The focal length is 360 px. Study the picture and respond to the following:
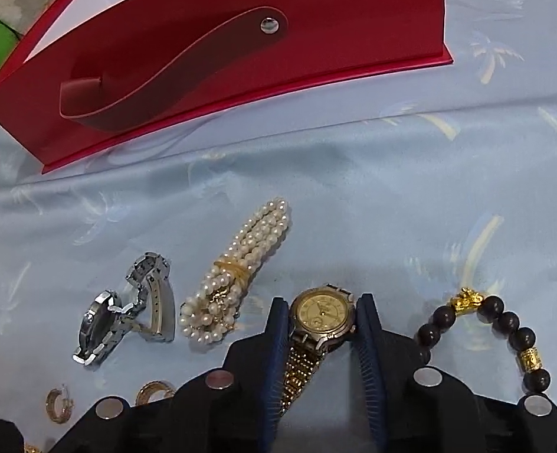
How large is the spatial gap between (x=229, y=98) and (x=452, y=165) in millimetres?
140

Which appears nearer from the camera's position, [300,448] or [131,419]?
[131,419]

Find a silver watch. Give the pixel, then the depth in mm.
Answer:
(127, 319), 146 mm

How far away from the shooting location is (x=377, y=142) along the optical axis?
0.152 metres

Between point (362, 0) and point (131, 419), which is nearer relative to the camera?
point (131, 419)

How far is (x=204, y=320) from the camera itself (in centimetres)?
13.2

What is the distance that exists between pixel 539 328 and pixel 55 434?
21.4 centimetres

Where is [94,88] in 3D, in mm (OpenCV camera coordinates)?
(-114, -82, 191)

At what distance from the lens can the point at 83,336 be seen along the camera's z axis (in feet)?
0.470

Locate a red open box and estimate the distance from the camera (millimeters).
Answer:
(262,18), 165 millimeters

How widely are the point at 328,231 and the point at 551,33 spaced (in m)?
0.220

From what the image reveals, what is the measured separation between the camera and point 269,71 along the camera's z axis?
19.9 cm

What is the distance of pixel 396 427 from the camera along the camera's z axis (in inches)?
2.43

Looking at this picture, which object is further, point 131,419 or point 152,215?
point 152,215

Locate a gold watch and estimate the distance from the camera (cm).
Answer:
(324, 313), 11.5 cm

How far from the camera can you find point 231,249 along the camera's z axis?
14.6 centimetres

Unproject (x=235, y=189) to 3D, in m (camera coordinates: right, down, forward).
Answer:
(-0.020, -0.017, 0.169)

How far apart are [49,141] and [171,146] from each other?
0.119 meters

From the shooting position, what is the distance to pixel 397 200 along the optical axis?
14.1cm

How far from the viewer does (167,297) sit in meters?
0.150
